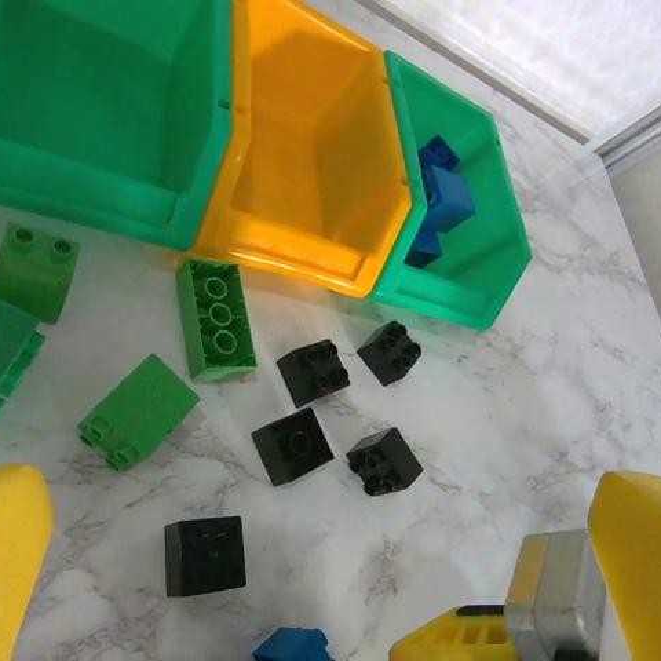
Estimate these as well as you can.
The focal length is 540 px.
**After rotating the image 180 degrees, is the blue lego at pixel (449, 198) on the right or left of the long green brick at pixel (221, 350)?**
left

**Suppose the long green brick at pixel (221, 350) gets towed away from the blue lego at pixel (449, 198). Which side of the long green brick at pixel (221, 350) is at the back, right or left?**
right

**With only the camera's flash as light, would the green lego at pixel (153, 400) receive less flash light than the blue lego at pixel (449, 198)?**
no

**Which direction should the green lego at pixel (153, 400) be pushed, toward the camera or away from the camera, so it ends up the same distance from the lens as the blue lego at pixel (449, 198)?**
away from the camera

**Which of the long green brick at pixel (221, 350) or the blue lego at pixel (449, 198) has the larger y coordinate if y increases downward in the image?**
the long green brick

